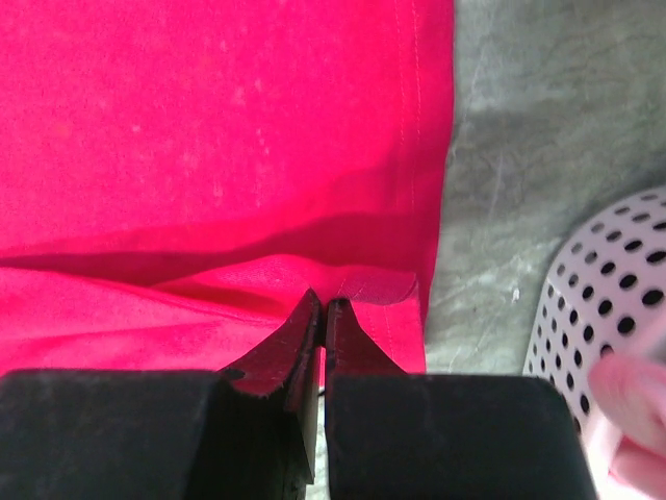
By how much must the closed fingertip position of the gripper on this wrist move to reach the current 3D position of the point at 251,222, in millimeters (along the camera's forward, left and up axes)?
(29, 34, 30)

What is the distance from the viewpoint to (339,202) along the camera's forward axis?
6.95 inches

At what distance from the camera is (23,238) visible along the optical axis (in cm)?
17.3

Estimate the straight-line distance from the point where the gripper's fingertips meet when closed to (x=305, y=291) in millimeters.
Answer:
29

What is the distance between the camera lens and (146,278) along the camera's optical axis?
0.609 feet

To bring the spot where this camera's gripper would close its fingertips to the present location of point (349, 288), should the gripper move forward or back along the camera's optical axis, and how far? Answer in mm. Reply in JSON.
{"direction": "forward", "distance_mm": 23}

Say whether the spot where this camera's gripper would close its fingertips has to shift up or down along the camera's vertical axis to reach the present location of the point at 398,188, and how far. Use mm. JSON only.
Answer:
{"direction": "up", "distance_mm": 44}

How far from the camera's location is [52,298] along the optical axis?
0.181 m

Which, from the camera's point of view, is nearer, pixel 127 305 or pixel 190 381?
pixel 190 381

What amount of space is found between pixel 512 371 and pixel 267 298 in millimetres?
145

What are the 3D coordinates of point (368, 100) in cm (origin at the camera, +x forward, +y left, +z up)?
(15.8, -1.1, 5.7)

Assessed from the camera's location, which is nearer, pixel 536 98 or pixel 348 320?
pixel 348 320

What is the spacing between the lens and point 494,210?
184 millimetres

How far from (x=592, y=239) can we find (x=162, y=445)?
181 millimetres

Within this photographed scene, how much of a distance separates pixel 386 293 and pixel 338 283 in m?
0.023

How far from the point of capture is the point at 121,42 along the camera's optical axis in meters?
0.143

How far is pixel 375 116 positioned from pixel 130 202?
10.7 centimetres

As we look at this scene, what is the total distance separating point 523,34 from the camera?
5.99 inches

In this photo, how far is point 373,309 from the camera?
187 millimetres

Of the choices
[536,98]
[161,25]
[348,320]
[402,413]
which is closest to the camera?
[402,413]

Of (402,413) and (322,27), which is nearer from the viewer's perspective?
(402,413)

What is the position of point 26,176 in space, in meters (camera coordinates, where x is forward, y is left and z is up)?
(0.162, 0.126, 0.029)

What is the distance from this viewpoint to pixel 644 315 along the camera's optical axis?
0.413 ft

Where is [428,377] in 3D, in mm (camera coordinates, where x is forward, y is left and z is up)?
(33, -7, -11)

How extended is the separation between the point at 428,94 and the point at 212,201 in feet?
0.320

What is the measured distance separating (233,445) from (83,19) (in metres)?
0.160

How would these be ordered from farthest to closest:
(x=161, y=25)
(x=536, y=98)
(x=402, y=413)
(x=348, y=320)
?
(x=536, y=98) > (x=161, y=25) > (x=348, y=320) > (x=402, y=413)
